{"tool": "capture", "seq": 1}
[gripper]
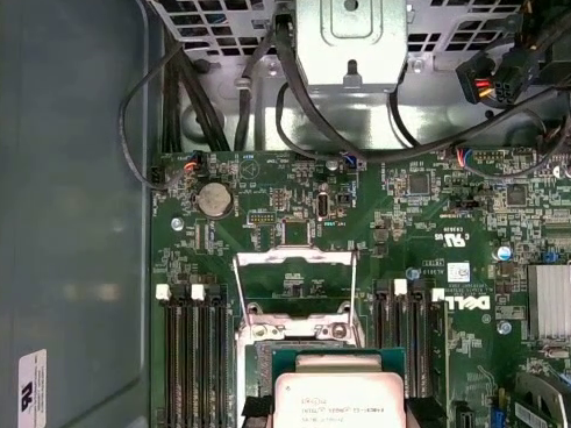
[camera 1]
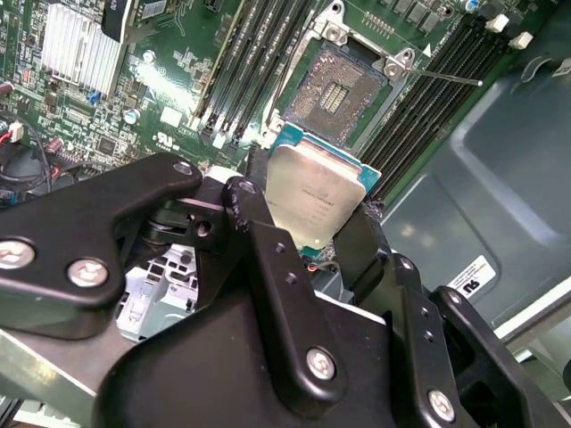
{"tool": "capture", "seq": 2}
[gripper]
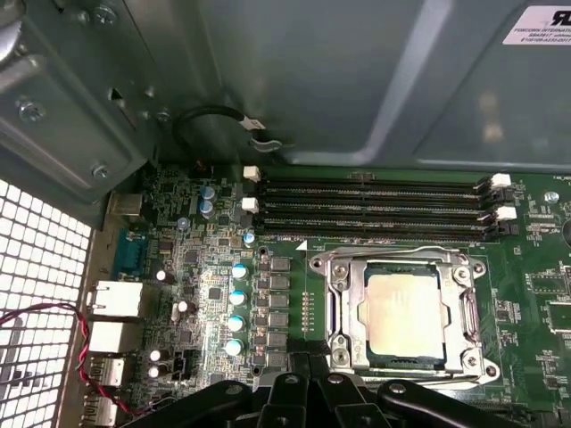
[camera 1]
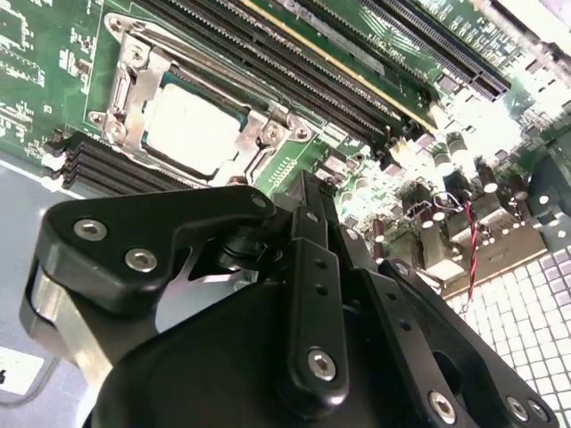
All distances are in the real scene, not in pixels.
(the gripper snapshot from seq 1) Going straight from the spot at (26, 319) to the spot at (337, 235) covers 0.166m.
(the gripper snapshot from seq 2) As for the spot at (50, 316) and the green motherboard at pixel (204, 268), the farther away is the green motherboard at pixel (204, 268).
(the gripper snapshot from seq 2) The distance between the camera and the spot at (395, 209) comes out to 0.216m.
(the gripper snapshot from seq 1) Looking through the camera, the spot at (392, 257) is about 0.271m away.
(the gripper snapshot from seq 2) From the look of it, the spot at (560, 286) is 0.202m from the camera.
